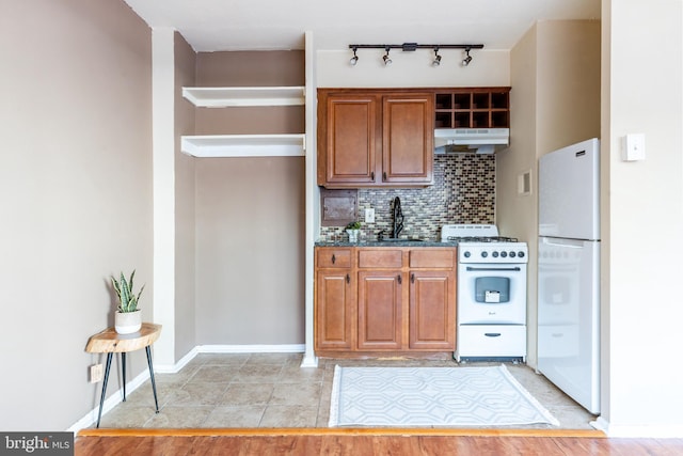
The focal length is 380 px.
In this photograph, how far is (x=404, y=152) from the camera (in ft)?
10.8

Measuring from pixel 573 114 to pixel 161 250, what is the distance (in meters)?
3.27

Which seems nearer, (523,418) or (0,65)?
(0,65)

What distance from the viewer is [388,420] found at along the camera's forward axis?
2.15m

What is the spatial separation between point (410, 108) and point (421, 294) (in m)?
1.58

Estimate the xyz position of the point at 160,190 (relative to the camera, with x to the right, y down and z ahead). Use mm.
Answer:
(-1378, -285, 2900)

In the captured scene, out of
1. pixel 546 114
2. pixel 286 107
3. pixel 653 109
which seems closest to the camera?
pixel 653 109

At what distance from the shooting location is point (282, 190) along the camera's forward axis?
3359 mm

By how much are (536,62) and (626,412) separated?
93.8 inches

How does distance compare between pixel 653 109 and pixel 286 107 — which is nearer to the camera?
pixel 653 109

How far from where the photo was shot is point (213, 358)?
3.23 meters

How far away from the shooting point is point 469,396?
243cm

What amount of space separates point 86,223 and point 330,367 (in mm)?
1931

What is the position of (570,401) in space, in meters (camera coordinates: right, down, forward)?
(1.44, 1.08, 2.39)

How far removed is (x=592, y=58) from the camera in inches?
112

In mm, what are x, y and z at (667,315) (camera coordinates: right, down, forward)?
(1682, 451, 1964)

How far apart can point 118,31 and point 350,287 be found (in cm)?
240

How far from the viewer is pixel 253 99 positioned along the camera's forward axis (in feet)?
10.9

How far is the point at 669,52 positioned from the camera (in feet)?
6.44

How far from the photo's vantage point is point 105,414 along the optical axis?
7.34 ft

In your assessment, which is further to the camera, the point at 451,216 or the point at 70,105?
the point at 451,216

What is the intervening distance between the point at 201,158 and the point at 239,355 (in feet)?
5.73

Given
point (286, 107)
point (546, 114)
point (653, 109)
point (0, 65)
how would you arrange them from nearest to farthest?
point (0, 65) → point (653, 109) → point (546, 114) → point (286, 107)
